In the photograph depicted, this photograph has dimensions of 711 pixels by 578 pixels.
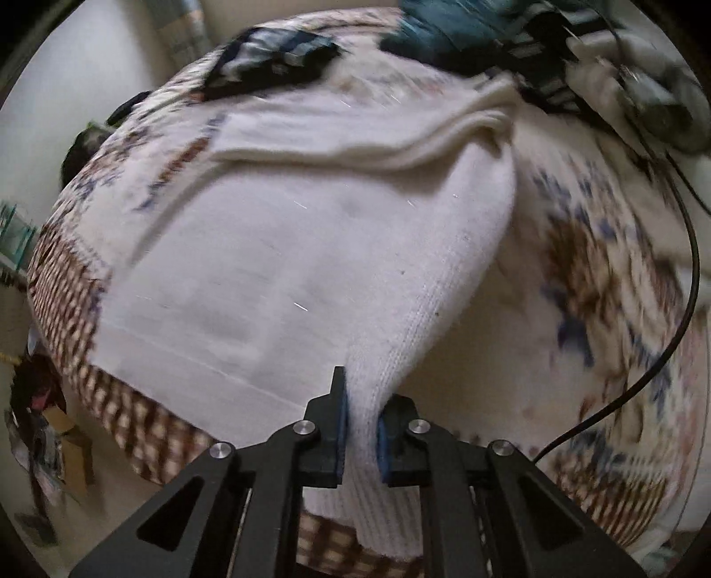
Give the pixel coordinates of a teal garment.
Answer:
(444, 26)

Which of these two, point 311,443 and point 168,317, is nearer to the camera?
point 311,443

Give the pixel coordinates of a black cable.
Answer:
(667, 355)

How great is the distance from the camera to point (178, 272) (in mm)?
236

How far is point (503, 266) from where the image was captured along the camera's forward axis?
235 millimetres

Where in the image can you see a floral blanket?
(599,289)

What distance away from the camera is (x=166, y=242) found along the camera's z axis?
0.252 meters

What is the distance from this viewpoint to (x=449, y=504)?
0.048m

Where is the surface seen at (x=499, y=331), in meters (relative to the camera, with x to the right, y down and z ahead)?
(0.117, 0.024, 0.210)

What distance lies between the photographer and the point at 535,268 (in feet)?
0.766

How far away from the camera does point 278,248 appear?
0.792 feet

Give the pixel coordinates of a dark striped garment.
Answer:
(271, 62)

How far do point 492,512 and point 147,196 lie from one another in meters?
0.492

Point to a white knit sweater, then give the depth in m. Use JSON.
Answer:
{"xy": [310, 266], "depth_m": 0.232}

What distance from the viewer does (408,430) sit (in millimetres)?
78

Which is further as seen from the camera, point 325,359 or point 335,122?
point 335,122

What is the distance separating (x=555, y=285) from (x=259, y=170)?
362 millimetres

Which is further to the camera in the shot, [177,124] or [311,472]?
[177,124]

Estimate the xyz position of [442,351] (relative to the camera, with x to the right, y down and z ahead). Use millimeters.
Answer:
(63, 38, 205)

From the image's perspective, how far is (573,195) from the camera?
265 millimetres

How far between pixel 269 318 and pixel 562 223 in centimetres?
34.3

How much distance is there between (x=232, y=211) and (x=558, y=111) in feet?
1.210
